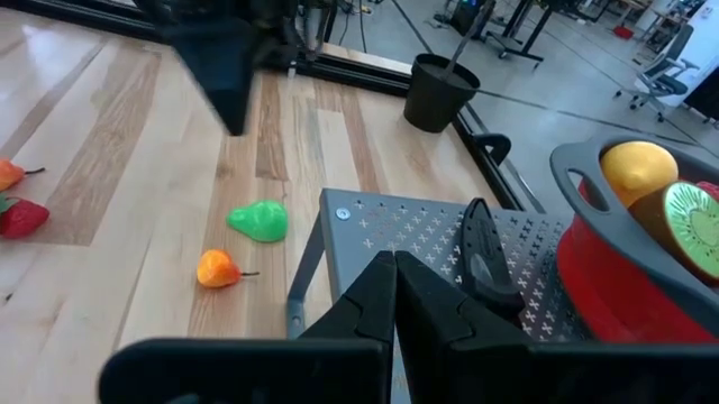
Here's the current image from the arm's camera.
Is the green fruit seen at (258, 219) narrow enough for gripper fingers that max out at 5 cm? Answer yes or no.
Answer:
Yes.
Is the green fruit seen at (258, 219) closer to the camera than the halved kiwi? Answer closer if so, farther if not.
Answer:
Farther.
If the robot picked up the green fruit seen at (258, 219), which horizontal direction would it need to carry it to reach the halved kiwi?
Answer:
Right.
